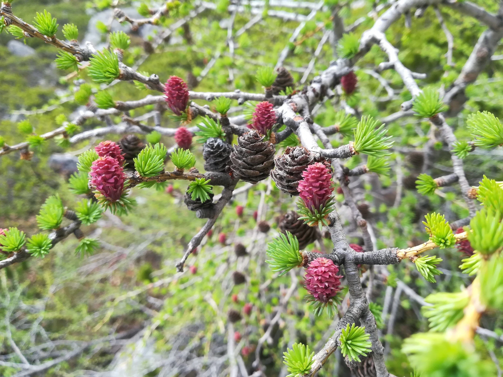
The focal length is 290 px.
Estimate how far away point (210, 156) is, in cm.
16.0
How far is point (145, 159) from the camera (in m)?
0.133
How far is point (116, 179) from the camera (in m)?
0.128
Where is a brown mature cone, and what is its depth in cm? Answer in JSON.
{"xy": [252, 157], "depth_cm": 14.2}
